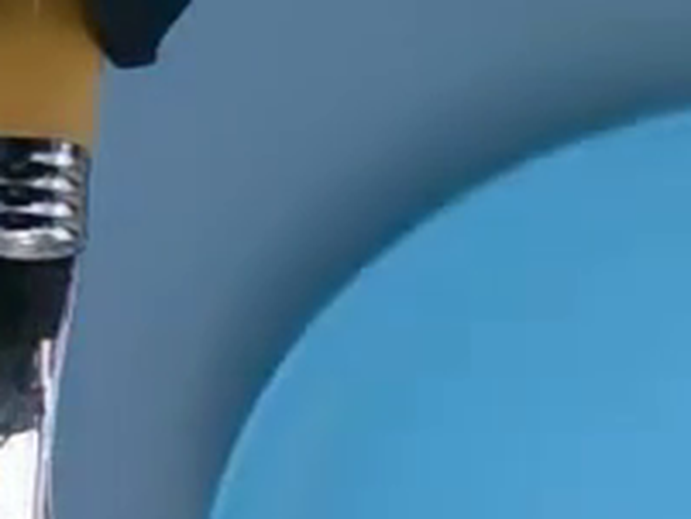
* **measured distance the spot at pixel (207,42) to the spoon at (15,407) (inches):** 6.9
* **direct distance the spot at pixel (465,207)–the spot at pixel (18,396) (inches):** 7.2
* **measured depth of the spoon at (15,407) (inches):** 3.8
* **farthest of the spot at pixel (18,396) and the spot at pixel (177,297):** spot at pixel (177,297)
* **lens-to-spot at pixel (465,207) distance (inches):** 10.5
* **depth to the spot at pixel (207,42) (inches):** 10.2
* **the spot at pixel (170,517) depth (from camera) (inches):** 12.2
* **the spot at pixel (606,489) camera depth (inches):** 12.5
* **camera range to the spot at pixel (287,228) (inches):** 11.0
